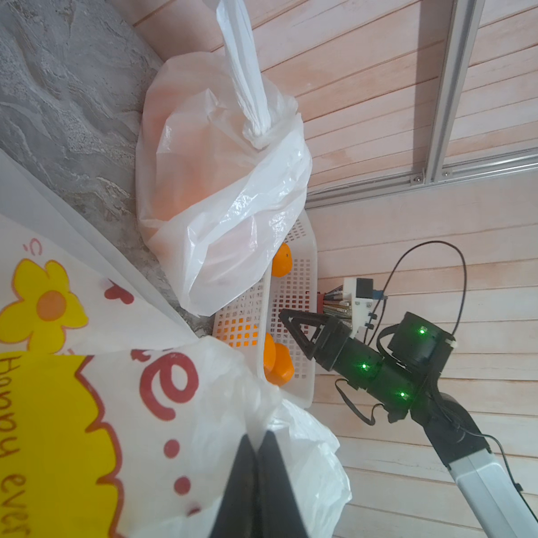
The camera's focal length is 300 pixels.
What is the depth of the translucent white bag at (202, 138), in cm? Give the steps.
True span: about 23.6 cm
Edge pixels: (163, 65), (269, 262)
Span in pixels = sqrt((269 - 163)^2 + (262 - 65)^2) = 224 px
Distance from the camera = focal length * true span / span in pixels = 300 * 23.6 / 224 = 31.6 cm
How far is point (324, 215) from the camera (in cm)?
82.8
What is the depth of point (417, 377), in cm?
40.9
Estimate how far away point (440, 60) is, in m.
0.458
